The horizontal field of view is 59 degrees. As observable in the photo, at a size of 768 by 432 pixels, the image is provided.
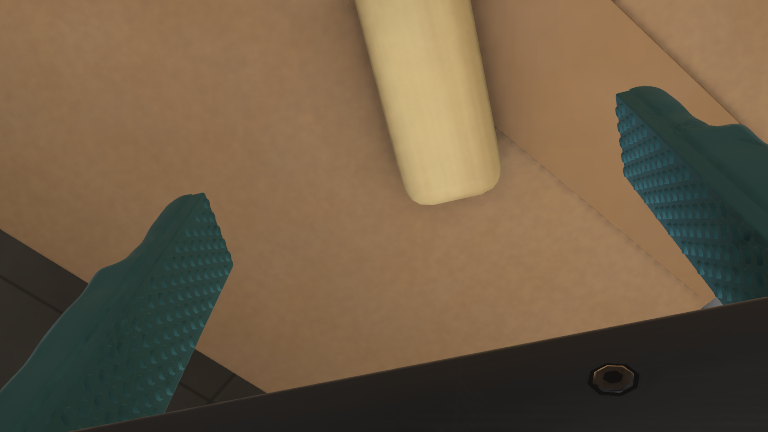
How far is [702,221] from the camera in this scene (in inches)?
4.99

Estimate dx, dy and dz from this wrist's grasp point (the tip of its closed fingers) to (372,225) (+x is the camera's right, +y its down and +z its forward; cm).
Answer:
(-1.4, 1.4, 19.0)

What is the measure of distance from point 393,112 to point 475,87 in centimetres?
3.9

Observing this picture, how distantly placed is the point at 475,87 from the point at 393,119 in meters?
0.040

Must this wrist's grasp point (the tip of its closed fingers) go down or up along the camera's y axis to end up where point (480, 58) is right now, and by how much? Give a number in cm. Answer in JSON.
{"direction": "up", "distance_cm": 6.3}

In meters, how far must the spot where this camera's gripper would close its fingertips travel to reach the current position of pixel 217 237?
0.056

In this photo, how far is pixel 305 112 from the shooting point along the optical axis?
13.70 inches

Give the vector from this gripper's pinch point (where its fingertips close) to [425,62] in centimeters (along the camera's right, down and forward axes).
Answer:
(1.1, -5.9, 11.8)

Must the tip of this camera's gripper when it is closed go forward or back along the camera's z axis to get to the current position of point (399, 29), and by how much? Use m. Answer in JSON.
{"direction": "forward", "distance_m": 0.112}

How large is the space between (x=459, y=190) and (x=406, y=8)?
89mm

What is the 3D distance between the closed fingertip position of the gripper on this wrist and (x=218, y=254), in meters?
0.056

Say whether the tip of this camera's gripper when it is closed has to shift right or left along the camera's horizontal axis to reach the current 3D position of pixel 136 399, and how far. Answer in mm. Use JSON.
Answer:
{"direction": "left", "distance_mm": 55}

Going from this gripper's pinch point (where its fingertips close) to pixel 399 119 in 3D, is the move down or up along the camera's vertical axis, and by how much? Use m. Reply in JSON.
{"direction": "up", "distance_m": 0.036}

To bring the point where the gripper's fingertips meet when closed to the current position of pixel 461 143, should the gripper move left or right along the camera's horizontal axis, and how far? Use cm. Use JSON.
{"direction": "right", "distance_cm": 2.9}

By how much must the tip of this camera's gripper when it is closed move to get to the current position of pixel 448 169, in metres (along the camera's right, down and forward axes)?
(0.023, -0.014, 0.140)

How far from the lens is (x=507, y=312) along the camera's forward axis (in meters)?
0.399

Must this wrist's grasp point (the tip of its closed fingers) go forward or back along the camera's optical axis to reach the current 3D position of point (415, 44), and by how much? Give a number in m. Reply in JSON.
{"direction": "forward", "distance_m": 0.115}

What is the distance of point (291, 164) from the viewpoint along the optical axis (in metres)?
0.360

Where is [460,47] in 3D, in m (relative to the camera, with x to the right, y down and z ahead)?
(0.034, -0.074, 0.301)

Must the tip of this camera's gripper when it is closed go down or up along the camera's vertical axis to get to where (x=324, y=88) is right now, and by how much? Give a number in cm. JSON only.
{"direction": "up", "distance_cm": 5.5}
